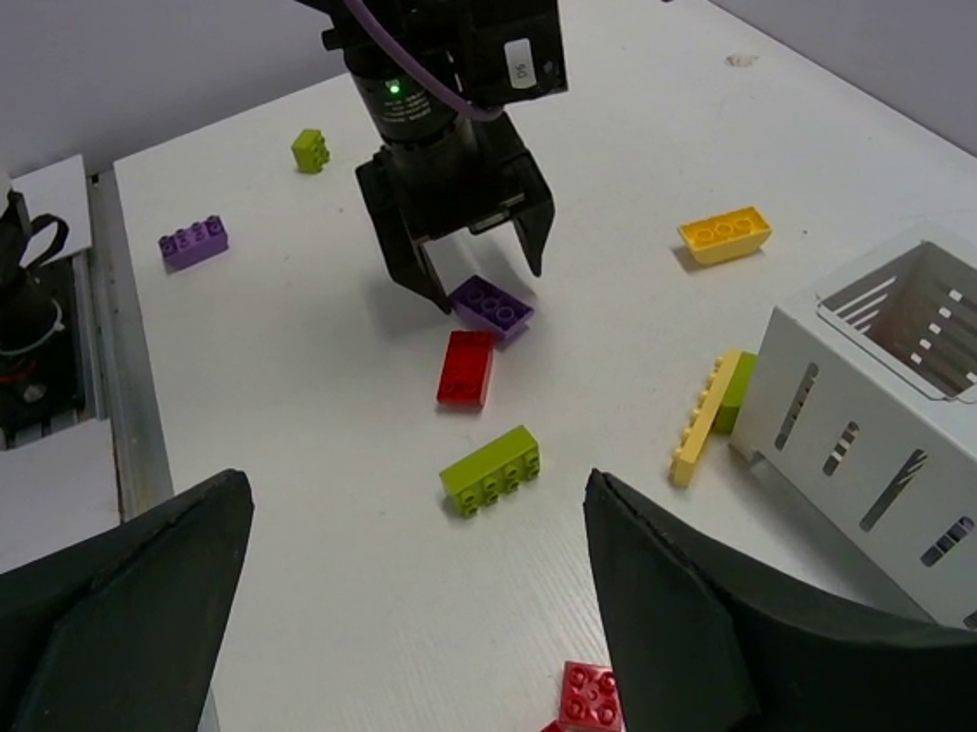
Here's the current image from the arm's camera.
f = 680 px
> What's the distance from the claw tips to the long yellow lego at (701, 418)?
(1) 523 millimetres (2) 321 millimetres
2
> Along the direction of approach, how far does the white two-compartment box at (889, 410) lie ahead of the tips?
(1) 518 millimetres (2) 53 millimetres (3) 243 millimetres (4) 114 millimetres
4
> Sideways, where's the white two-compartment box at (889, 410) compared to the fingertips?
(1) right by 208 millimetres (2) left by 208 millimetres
1
